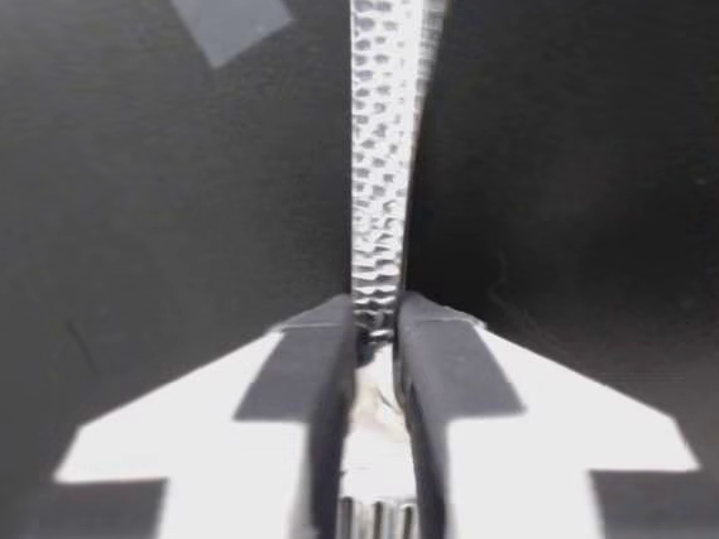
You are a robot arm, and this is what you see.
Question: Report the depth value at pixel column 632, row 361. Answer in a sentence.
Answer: Pixel column 632, row 361 appears at a camera distance of 0.145m.

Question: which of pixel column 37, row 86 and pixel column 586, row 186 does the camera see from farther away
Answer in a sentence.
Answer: Of pixel column 37, row 86 and pixel column 586, row 186, the camera is farther from pixel column 37, row 86.

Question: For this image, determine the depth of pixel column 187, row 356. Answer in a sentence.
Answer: The estimated depth of pixel column 187, row 356 from the camera is 0.171m.

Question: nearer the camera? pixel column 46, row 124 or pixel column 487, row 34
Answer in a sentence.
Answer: Of pixel column 487, row 34 and pixel column 46, row 124, the one nearer the lens is pixel column 487, row 34.

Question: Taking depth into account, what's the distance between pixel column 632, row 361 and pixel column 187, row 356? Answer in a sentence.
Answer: distance from pixel column 632, row 361 to pixel column 187, row 356 is roughly 0.090m

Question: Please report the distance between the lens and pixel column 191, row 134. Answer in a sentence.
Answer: The distance between the camera and pixel column 191, row 134 comes out to 0.152m.

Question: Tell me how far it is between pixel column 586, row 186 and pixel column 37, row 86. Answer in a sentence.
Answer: The distance from pixel column 586, row 186 to pixel column 37, row 86 is 0.105m.

